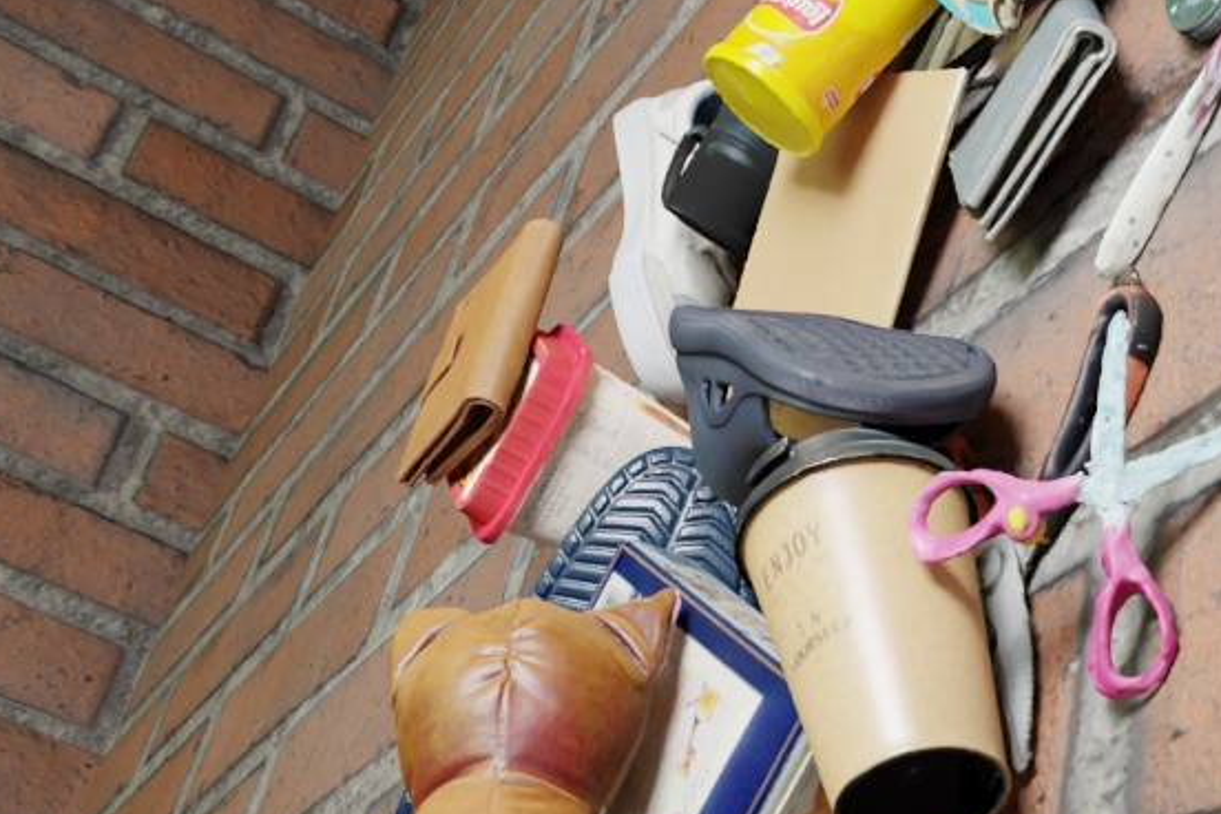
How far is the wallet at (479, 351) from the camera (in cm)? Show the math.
Edges: (540, 218), (433, 482)
Physical span across the view ≈ 15.4 cm
Span in pixels = √((540 − 433)² + (482 − 218)²) = 285 px
Focal length ≈ 2030 px
Depth = focal length × physical span ÷ span in pixels = 2030 × 15.4 ÷ 285 = 109.7 cm
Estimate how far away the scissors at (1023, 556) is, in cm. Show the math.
Edges: (1151, 291), (1010, 758)
Physical span across the view ≈ 18.5 cm
Span in pixels = √((1151 − 1010)² + (758 − 291)²) = 488 px
Depth = focal length × physical span ÷ span in pixels = 2030 × 18.5 ÷ 488 = 77.0 cm
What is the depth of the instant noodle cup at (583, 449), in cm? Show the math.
Edges: (620, 378), (482, 541)
Physical span across the view ≈ 11.6 cm
Span in pixels = √((620 − 482)² + (541 − 378)²) = 214 px
Depth = focal length × physical span ÷ span in pixels = 2030 × 11.6 ÷ 214 = 110.0 cm
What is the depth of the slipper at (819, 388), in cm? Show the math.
Edges: (688, 420), (990, 357)
Physical span across the view ≈ 13.3 cm
Span in pixels = √((990 − 688)² + (420 − 357)²) = 309 px
Depth = focal length × physical span ÷ span in pixels = 2030 × 13.3 ÷ 309 = 87.4 cm
